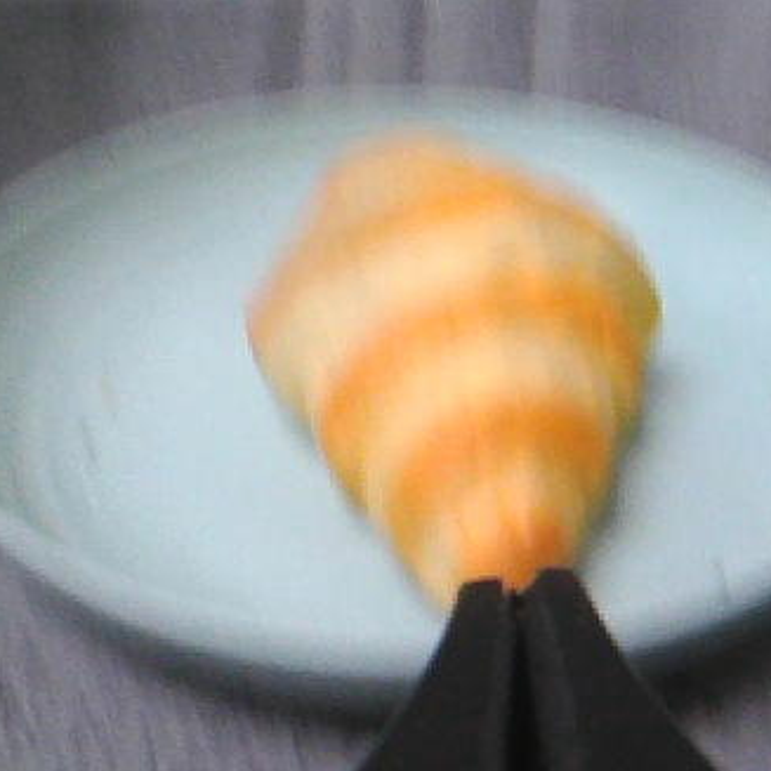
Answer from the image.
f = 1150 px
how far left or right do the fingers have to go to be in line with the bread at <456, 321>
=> Best guess: 1.2 centimeters left.
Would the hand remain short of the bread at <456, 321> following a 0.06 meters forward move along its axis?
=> Yes.
